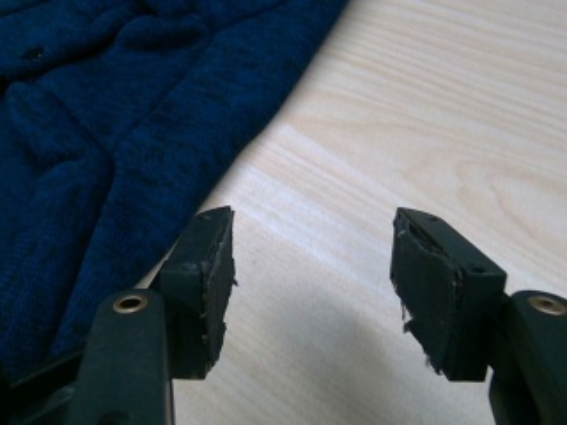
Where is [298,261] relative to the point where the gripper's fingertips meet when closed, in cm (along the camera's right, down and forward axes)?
(-0.2, 1.1, 2.5)

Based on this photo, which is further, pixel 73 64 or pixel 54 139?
pixel 73 64

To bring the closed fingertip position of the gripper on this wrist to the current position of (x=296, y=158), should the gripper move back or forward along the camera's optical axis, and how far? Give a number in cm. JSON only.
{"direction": "forward", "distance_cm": 5.2}

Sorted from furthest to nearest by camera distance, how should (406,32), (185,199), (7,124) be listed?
(406,32)
(7,124)
(185,199)

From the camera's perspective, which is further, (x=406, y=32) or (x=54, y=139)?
(x=406, y=32)

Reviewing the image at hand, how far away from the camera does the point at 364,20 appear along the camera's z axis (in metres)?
0.221

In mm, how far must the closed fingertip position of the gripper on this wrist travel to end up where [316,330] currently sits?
33

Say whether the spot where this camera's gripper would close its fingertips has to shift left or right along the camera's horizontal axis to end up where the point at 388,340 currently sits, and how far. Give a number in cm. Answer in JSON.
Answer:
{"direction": "right", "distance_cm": 2.5}

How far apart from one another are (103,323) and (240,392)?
66mm

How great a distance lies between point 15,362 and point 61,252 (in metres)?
0.044

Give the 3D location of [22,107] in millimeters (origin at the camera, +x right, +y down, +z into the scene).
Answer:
(-119, -48, 172)

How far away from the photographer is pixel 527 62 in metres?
0.193

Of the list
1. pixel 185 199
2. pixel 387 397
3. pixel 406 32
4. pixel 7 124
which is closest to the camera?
pixel 387 397

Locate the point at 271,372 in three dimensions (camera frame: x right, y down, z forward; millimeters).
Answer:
(-3, 49, 117)

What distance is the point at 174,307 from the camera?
0.070 meters

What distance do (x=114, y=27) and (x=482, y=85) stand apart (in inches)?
7.41

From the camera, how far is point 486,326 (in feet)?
0.225

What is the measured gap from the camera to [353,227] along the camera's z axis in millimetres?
144

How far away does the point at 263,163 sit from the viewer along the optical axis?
0.163m

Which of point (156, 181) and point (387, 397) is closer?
point (387, 397)

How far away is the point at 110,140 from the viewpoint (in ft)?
0.534

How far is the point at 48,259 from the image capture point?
0.435ft

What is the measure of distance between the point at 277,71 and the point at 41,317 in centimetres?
14.0

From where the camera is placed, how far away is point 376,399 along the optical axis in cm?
11.1

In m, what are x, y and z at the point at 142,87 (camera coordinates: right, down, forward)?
(-0.066, -0.059, 0.180)

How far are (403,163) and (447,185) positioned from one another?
0.019 m
